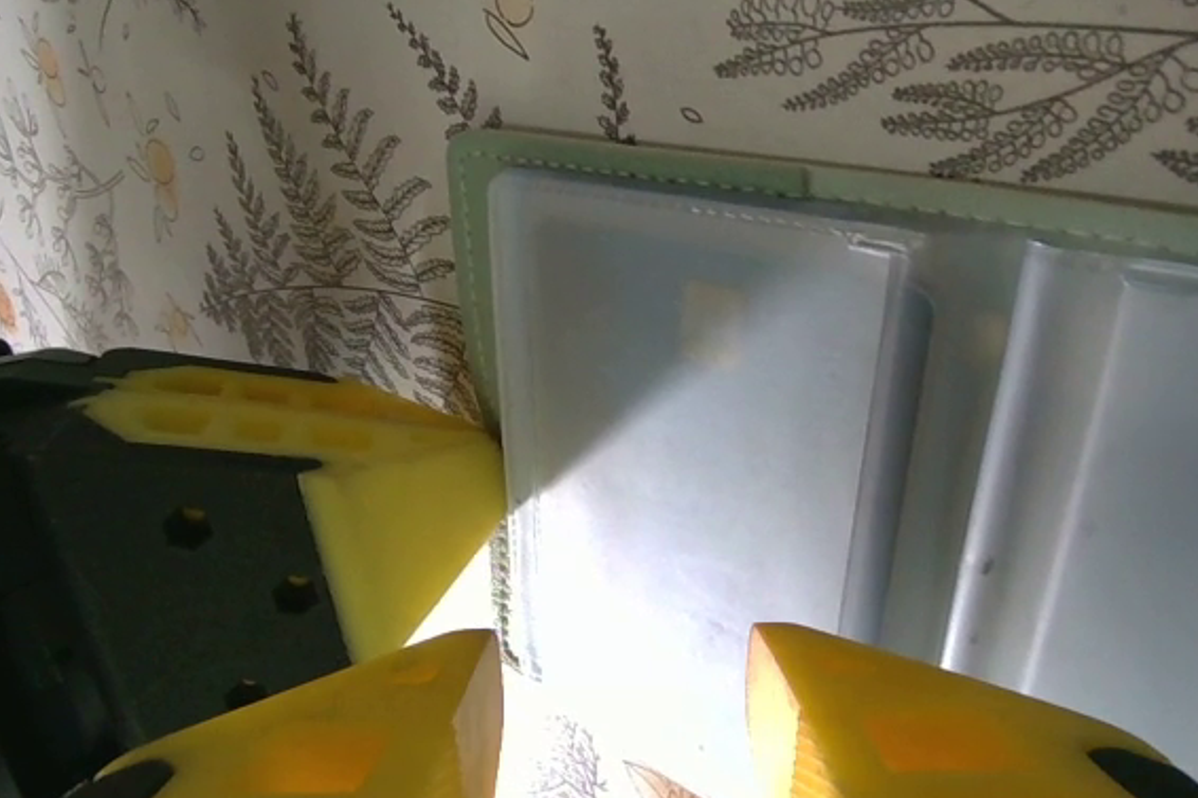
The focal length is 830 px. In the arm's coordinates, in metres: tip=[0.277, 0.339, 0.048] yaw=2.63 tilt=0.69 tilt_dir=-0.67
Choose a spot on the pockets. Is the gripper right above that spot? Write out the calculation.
Pockets: pixel (737, 392)
Spot straight below the gripper: (772, 536)
Gap right in the picture ≈ -0.006 m
Gap up in the picture ≈ 0.021 m
Picture right, in the arm's axes = (cos(yaw), sin(yaw)) = (cos(2.63), sin(2.63)) = (-0.872, 0.490)
Picture up, in the arm's axes = (-sin(yaw), cos(yaw)) = (-0.490, -0.872)
Move = gap right · picture right + gap up · picture up = -0.006 · (-0.872, 0.490) + 0.021 · (-0.490, -0.872) = (-0.005, -0.021) m
Target = tip + move = (0.277, 0.339) + (-0.005, -0.021) = (0.272, 0.318) m
Distance to move = √((-0.005)² + (-0.021)²) = 0.022 m
Lined up (within 0.02 m)? 0.022 ≥ 0.02, so no
